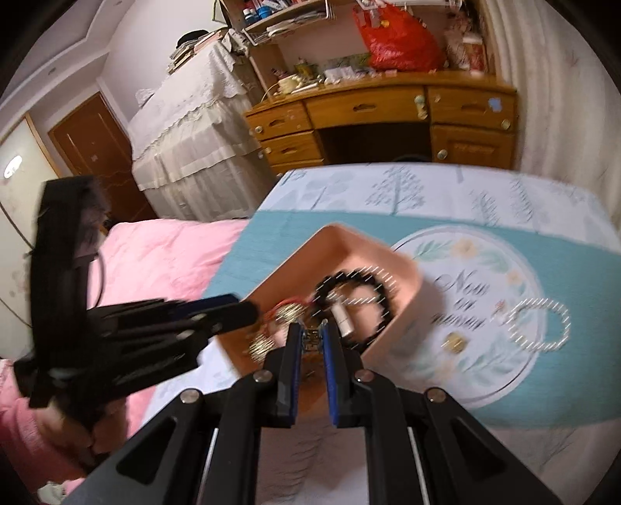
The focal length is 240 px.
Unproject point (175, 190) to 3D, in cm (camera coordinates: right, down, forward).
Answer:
(-102.3, -58.2, 150.7)

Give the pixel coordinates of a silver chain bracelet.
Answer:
(541, 324)

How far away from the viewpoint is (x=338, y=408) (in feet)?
0.224

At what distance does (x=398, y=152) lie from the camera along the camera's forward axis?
2.826 feet

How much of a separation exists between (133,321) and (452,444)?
0.195m

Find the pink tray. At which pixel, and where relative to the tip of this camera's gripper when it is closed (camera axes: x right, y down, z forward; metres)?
(349, 241), offset (0.041, -0.066, 0.132)

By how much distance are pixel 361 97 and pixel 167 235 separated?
35.69 inches

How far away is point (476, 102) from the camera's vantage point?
0.504 metres

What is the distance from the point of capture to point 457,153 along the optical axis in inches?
27.68

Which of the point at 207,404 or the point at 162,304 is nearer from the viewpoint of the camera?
the point at 207,404

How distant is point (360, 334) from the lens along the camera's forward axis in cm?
21.4

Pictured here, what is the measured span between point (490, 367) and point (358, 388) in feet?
0.536

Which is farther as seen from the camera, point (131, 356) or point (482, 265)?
point (482, 265)

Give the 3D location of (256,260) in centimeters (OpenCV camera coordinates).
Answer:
(-7.9, -1.0, 33.1)

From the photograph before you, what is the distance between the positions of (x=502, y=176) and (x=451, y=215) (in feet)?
0.489

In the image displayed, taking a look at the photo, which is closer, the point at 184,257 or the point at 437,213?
the point at 437,213

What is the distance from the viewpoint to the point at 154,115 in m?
1.204

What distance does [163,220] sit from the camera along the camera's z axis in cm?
92.8

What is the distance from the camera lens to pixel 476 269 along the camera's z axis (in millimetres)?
208
